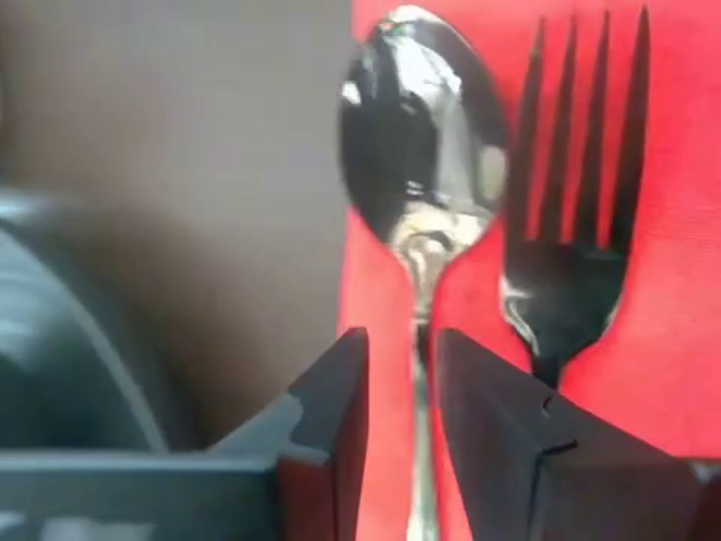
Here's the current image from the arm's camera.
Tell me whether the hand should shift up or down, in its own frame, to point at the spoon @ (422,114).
up
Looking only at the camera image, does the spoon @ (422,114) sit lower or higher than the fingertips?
Higher
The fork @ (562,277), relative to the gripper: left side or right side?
right
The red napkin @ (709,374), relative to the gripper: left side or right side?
right
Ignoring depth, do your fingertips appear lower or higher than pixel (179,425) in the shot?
Higher
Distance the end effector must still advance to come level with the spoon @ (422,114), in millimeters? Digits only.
16
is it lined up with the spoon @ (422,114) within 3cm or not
No
